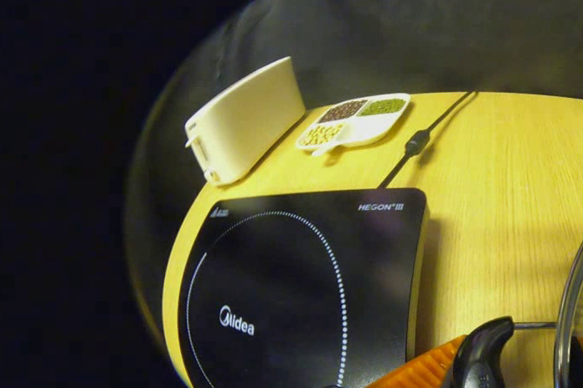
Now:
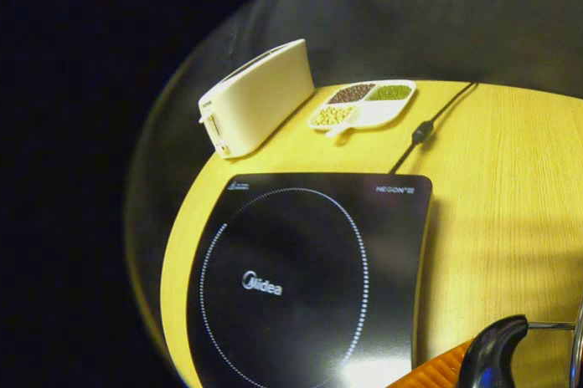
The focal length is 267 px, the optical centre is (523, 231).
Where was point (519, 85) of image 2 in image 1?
[522, 91]
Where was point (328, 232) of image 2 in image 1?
[304, 258]
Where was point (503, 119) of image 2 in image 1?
[508, 124]
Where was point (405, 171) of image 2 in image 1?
[398, 185]
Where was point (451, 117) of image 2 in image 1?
[449, 127]
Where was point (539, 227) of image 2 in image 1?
[565, 240]
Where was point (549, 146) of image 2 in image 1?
[563, 149]
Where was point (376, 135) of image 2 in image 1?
[368, 152]
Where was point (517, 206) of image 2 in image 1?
[535, 218]
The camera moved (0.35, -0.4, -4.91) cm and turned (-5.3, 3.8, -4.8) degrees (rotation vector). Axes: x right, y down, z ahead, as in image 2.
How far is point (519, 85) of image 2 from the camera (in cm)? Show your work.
In image 1: (522, 91)
Lens distortion: too large to triangulate
Estimated depth ≈ 41.9 cm
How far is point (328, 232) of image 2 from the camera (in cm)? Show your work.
In image 1: (304, 258)
Lens distortion: too large to triangulate
Estimated depth ≈ 16.5 cm
